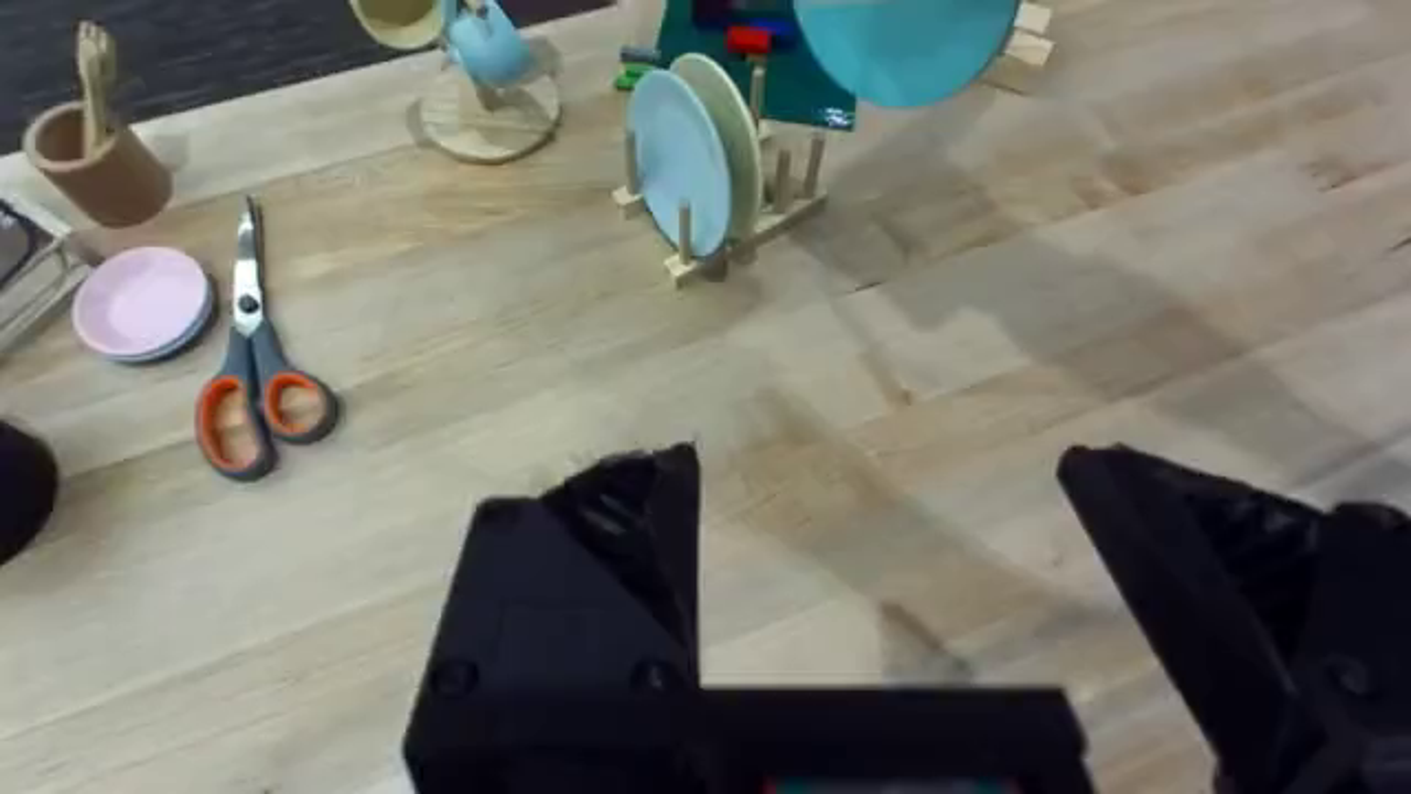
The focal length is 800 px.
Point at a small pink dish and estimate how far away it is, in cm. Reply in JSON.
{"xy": [146, 298], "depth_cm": 51.3}
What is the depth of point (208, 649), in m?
0.435
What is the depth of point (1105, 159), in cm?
59.6
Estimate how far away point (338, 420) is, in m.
0.494
